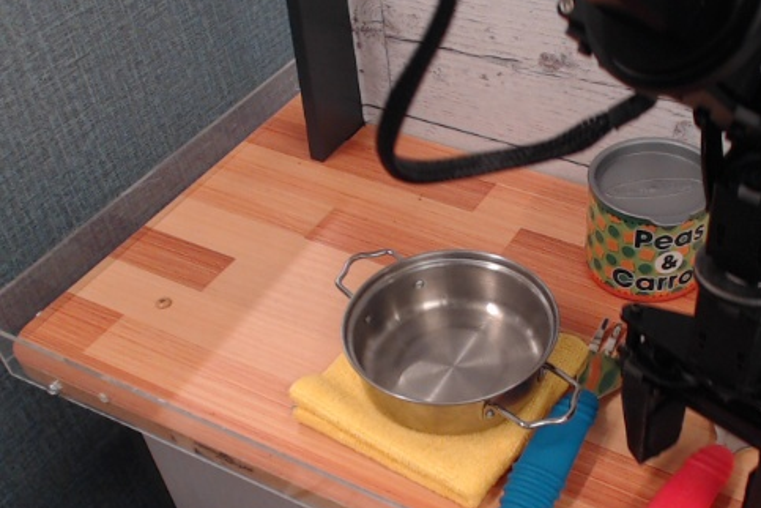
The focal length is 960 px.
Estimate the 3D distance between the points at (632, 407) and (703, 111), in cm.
15.4
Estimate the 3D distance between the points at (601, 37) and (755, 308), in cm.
11.4
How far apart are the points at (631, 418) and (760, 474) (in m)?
0.06
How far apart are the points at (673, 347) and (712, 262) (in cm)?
4.9
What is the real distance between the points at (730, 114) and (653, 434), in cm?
17.9
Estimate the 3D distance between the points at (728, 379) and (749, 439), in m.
0.03
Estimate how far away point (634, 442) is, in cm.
40.2
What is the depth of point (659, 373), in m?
0.38
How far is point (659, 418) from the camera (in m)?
0.40
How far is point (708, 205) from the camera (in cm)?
33.1
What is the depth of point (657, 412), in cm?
39.4
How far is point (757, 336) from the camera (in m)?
0.33
